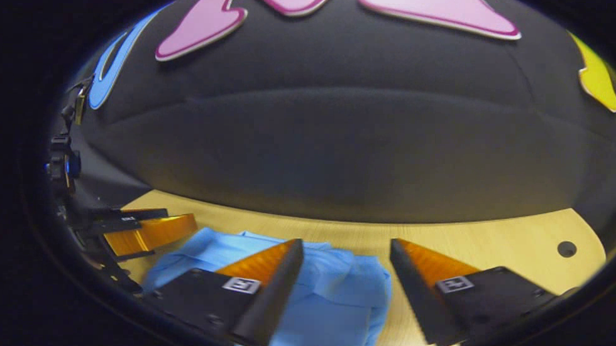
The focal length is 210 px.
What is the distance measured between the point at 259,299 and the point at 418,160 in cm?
21.0

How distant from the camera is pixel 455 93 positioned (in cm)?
13.6

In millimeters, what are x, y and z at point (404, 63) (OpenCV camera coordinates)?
(79, -109, 135)

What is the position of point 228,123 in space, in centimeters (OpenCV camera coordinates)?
(-10.1, -6.7, 22.8)

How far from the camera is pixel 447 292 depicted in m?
0.058

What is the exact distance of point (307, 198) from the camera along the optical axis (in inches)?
11.35

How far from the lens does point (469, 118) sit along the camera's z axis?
14.8 cm

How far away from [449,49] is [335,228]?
32.4 cm

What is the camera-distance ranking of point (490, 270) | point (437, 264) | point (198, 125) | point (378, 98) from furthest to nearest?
point (198, 125), point (378, 98), point (437, 264), point (490, 270)

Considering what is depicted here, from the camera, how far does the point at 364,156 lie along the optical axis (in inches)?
8.40

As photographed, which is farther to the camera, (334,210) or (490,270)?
(334,210)

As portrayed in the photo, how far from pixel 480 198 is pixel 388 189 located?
0.496ft

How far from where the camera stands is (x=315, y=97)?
0.180 m

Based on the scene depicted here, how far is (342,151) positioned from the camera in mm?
216

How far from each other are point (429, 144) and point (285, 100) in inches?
6.32

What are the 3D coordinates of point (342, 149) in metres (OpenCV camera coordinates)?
(0.038, -0.029, 0.215)

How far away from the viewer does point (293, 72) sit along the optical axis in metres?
0.168

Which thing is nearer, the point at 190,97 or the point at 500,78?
the point at 500,78

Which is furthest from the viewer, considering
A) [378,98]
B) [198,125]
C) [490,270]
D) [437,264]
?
[198,125]

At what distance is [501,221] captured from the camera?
232 mm

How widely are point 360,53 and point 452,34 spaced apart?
9.0cm

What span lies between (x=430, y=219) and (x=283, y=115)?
0.274 metres

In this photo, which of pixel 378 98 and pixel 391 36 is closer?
pixel 391 36
